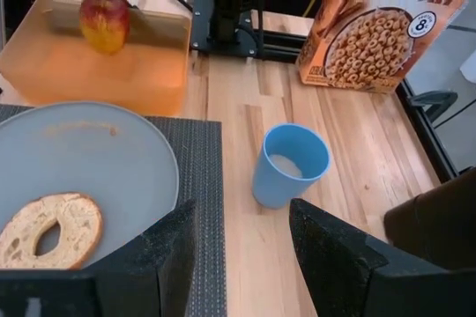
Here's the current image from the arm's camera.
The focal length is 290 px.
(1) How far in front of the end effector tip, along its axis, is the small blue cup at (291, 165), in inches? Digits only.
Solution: 10.2
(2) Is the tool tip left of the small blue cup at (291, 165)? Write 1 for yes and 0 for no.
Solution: 1
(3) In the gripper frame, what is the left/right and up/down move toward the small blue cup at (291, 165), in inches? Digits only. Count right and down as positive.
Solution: [3.4, 3.3]
